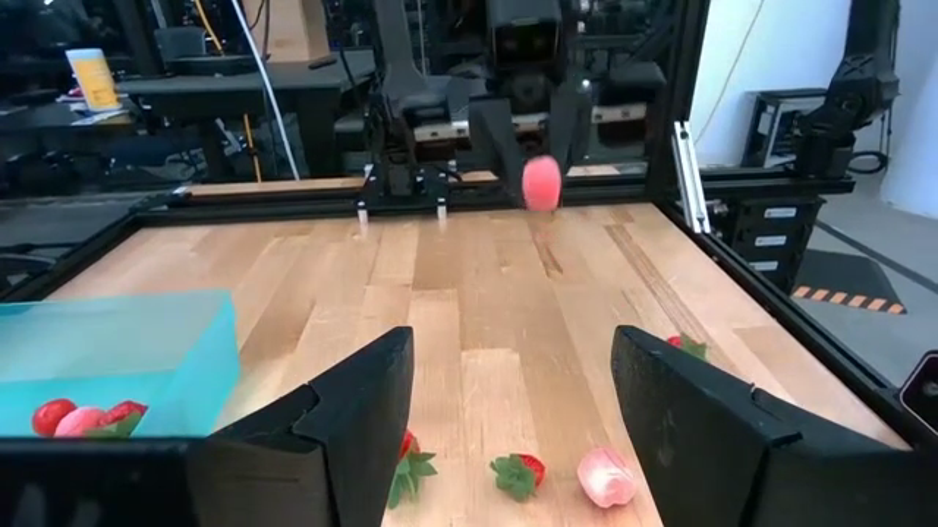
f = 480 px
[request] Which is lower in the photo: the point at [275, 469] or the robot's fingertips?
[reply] the point at [275, 469]
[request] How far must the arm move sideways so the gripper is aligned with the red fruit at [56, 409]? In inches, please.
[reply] 11.5 to the left
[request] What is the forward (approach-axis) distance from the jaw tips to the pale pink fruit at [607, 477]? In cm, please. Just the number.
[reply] 10.6
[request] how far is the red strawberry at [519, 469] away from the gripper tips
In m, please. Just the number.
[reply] 0.184
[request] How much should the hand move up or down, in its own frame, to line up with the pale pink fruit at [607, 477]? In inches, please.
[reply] 5.5 down
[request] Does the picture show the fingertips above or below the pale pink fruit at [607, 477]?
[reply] above
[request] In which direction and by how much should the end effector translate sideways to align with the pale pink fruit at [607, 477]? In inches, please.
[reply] 2.5 to the right
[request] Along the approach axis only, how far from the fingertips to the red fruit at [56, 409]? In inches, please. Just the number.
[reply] 6.6
